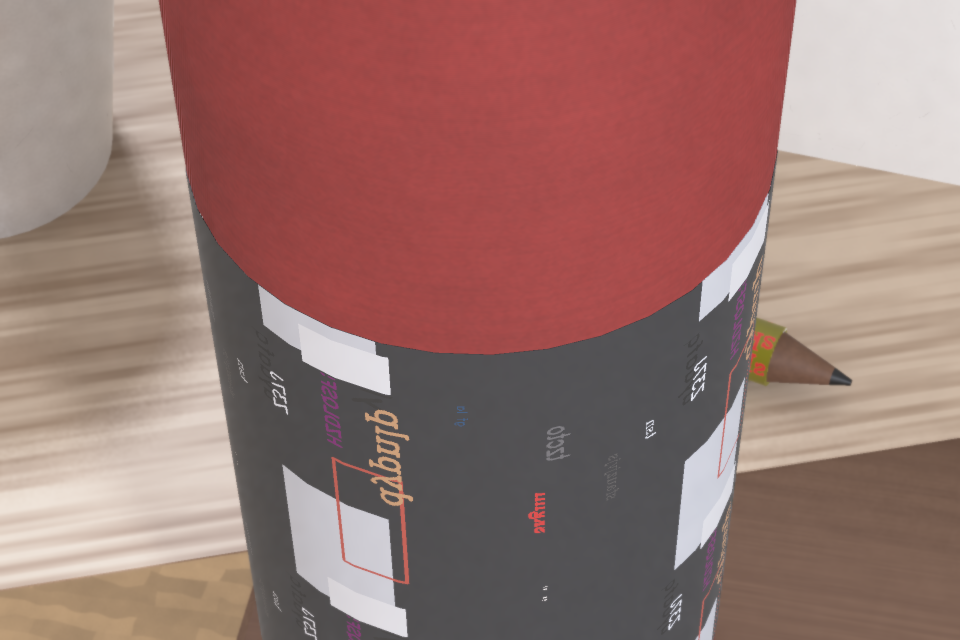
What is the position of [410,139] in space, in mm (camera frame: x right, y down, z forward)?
(-7, -19, 236)

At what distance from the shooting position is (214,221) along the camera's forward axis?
0.271 metres

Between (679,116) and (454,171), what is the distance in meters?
0.025

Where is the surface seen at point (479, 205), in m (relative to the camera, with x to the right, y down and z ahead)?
(0.000, -0.012, 0.242)

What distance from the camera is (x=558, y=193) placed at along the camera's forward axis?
243 mm

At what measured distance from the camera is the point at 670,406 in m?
0.284

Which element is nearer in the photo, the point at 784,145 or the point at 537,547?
the point at 537,547

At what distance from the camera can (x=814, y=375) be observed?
44.0 centimetres

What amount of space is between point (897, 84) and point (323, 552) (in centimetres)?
21.0

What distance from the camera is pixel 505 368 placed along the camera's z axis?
264 millimetres

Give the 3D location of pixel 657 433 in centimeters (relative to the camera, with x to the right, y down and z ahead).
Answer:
(2.3, 1.5, 28.6)

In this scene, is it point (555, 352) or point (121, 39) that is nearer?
point (555, 352)

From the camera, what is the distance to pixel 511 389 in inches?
10.53

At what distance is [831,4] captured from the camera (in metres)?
0.456

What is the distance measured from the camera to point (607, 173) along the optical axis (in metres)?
0.242

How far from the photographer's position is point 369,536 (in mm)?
297

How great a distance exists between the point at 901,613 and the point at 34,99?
0.645 feet

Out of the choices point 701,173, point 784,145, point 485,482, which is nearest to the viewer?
point 701,173

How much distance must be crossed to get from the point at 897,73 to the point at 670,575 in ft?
0.596

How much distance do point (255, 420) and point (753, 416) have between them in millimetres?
169

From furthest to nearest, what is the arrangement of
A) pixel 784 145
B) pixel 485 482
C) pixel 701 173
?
pixel 784 145 → pixel 485 482 → pixel 701 173

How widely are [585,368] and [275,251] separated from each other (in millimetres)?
40

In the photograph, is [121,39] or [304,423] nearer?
[304,423]
